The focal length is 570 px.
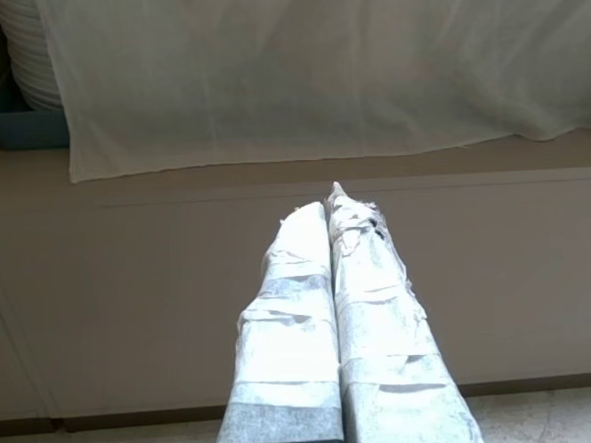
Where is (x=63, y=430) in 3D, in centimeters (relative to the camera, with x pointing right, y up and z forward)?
(-32.7, -29.6, 78.2)

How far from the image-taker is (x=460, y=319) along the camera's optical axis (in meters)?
0.708

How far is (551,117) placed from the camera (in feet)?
2.020

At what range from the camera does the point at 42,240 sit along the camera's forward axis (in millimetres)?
562

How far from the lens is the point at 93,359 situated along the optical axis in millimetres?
681

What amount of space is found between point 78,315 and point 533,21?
56.8cm

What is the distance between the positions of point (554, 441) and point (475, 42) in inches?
21.51

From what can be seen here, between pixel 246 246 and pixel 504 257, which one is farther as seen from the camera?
pixel 504 257

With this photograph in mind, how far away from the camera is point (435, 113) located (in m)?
0.599

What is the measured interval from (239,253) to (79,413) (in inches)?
13.87

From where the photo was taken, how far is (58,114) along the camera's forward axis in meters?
0.575

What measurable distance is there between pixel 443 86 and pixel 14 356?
571 millimetres

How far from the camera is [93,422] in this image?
0.776m

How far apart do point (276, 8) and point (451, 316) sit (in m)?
0.410

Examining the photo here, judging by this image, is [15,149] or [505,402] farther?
[505,402]

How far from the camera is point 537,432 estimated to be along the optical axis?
2.569 ft

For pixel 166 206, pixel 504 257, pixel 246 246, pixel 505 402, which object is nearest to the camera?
pixel 166 206

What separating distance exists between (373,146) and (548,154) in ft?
0.598

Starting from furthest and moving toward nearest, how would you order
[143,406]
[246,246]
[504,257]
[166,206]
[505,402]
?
[505,402], [143,406], [504,257], [246,246], [166,206]

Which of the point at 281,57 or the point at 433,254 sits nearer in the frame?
the point at 281,57

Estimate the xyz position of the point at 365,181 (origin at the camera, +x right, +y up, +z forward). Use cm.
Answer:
(6.7, 3.8, 56.5)

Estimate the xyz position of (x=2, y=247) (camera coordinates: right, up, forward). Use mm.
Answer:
(-294, -27, 562)

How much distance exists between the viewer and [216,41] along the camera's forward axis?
0.554m
